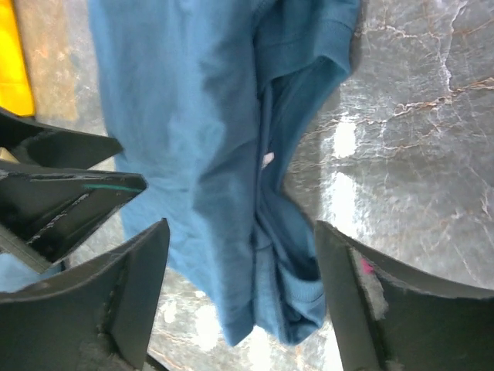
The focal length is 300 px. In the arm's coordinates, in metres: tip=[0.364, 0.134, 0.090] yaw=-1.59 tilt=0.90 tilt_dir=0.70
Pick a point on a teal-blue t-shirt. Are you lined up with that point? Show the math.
Teal-blue t-shirt: at (213, 85)
Going straight down, the gripper lands at: (315, 195)
Gap right in the picture ~ -0.023 m
Gap up in the picture ~ 0.069 m
Picture right, in the arm's axes = (cos(yaw), sin(yaw)) = (cos(-1.59), sin(-1.59)) = (-0.019, -1.000)
Picture up, in the arm's axes = (-sin(yaw), cos(yaw)) = (1.000, -0.019)
Move = gap right * picture right + gap up * picture up = -0.023 * (-0.019, -1.000) + 0.069 * (1.000, -0.019) = (0.069, 0.022) m
New position = tip + move = (0.364, 0.134) + (0.069, 0.022) = (0.433, 0.156) m
Distance to move = sqrt(0.069**2 + 0.022**2) = 0.072 m
Lined up (within 0.02 m)? 0.072 >= 0.02, so no
